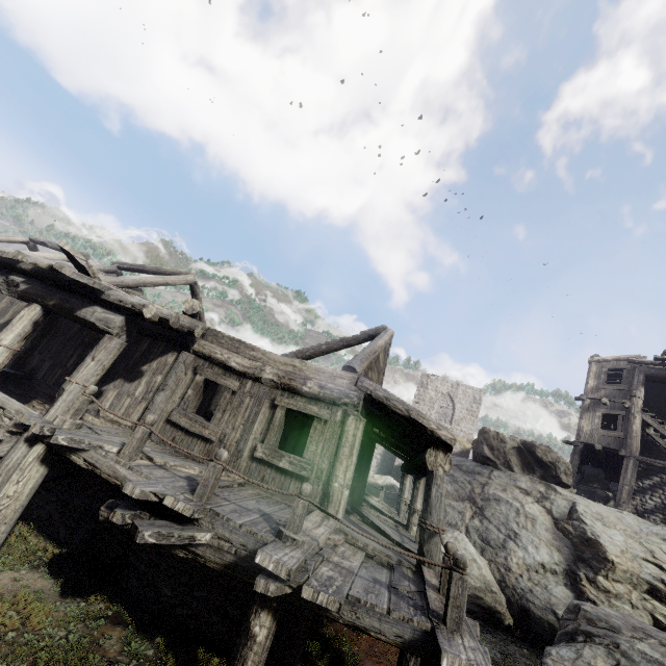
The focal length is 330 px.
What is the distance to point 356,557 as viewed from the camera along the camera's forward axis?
5.81 metres

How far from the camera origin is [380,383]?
13758 millimetres

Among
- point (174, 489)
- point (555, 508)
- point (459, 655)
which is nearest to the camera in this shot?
point (459, 655)

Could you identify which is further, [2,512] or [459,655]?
[2,512]

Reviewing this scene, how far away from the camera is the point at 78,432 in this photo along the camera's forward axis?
18.9 ft

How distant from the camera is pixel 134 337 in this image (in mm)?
9172

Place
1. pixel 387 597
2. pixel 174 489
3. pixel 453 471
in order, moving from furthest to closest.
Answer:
1. pixel 453 471
2. pixel 174 489
3. pixel 387 597

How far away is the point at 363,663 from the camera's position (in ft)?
23.3

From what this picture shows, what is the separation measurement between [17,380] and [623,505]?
2512 centimetres

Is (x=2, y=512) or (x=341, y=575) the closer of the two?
(x=341, y=575)

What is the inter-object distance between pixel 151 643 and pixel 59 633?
1.40 meters

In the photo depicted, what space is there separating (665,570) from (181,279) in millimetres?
21132

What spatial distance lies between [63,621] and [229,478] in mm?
3220

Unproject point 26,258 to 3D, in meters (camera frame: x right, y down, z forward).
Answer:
(-5.87, -1.43, 6.38)

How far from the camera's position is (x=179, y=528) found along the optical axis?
455 centimetres

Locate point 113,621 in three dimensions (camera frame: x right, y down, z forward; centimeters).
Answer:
(-385, 508, 586)

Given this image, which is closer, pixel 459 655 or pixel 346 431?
pixel 459 655

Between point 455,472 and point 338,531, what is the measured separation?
44.5 ft

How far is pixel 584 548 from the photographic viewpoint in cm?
1220

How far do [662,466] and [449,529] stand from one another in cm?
1151

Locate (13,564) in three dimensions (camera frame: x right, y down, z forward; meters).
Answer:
(-6.11, 4.42, 6.36)

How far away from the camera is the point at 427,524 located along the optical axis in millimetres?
6391

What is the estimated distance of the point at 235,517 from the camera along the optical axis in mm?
4883
